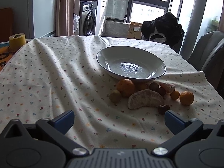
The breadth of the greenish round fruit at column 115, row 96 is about 1.0 inches.
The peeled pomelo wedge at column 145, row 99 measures 1.6 inches across.
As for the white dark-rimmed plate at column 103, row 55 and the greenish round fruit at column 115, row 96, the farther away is the white dark-rimmed plate.
